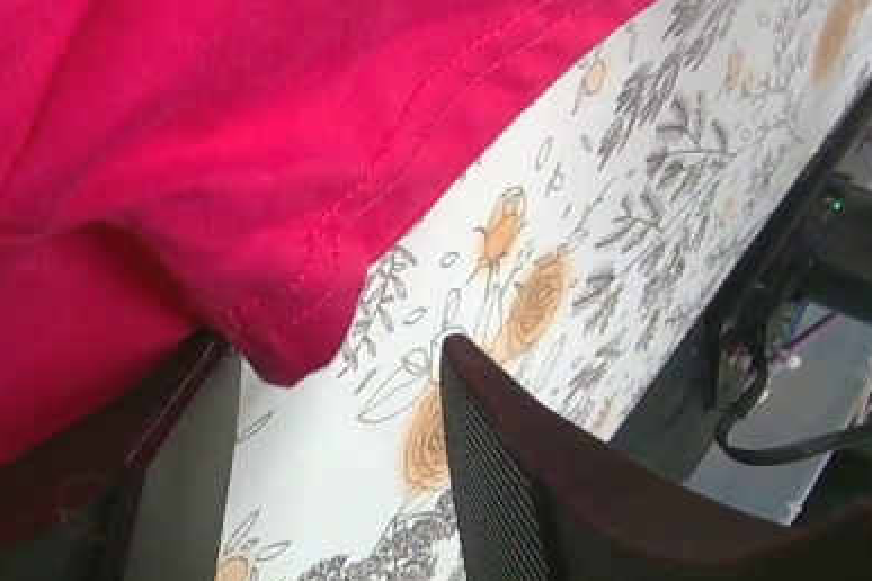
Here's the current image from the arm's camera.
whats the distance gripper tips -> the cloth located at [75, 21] approximately 2.9 in
